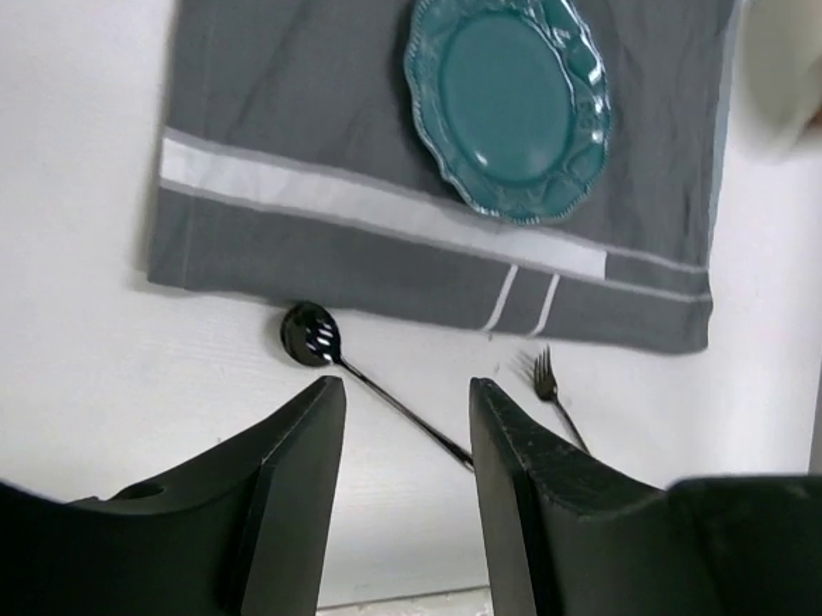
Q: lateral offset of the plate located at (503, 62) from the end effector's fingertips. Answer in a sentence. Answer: The horizontal offset in the image from the tool tip to the plate located at (503, 62) is 6.9 cm to the right.
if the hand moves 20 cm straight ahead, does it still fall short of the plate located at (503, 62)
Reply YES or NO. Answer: YES
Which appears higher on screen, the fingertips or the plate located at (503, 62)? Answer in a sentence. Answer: The plate located at (503, 62) is higher in the 2D image.
